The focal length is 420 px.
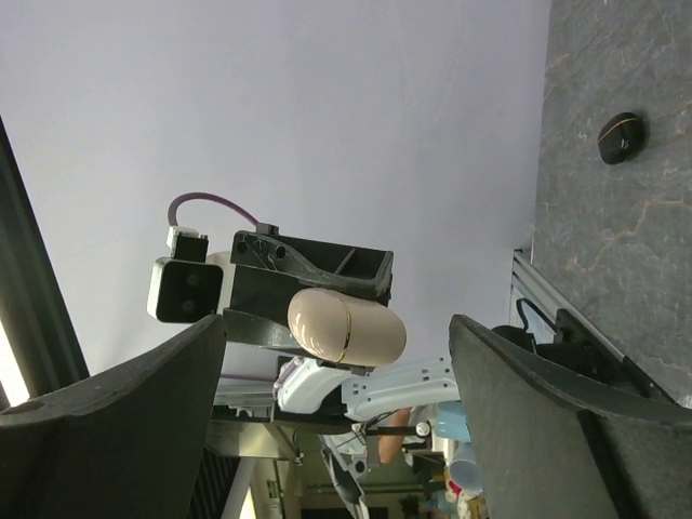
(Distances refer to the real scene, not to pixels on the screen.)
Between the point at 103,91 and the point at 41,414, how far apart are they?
2.680ft

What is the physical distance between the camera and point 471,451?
86.8 cm

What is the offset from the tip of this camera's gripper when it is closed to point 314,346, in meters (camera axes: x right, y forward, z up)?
(-0.009, 0.010, -0.012)

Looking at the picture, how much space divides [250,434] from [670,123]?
0.845 m

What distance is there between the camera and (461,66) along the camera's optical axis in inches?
27.38

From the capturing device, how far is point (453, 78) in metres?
0.703

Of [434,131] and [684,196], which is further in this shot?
[434,131]

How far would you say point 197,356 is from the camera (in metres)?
0.114

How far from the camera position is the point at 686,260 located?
371 millimetres

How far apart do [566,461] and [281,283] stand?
0.213 metres

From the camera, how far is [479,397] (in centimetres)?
11.4

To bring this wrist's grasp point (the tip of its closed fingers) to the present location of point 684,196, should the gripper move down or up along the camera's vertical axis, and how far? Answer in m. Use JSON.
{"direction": "up", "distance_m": 0.077}

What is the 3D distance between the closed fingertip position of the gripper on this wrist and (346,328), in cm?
0.9

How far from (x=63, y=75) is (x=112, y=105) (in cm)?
9.1

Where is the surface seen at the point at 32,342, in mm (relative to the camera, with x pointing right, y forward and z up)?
(-1652, 2220, -435)

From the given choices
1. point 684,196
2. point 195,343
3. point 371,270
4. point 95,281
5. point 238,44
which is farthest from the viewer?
point 95,281

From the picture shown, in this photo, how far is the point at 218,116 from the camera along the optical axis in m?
0.733

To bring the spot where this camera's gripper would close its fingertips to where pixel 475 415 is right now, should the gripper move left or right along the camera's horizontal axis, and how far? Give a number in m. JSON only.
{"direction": "right", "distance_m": 0.039}

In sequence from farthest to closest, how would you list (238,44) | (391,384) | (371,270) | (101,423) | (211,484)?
(211,484) → (238,44) → (391,384) → (371,270) → (101,423)

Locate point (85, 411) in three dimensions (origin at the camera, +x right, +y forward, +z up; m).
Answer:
(-0.042, 0.068, -0.024)

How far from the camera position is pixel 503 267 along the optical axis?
0.817m

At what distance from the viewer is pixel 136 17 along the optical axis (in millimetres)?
681

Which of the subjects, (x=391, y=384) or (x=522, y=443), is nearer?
(x=522, y=443)

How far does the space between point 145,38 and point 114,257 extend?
408mm

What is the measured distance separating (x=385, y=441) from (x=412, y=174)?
63.6 centimetres

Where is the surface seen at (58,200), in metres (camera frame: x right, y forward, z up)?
(-0.539, 0.792, 0.113)
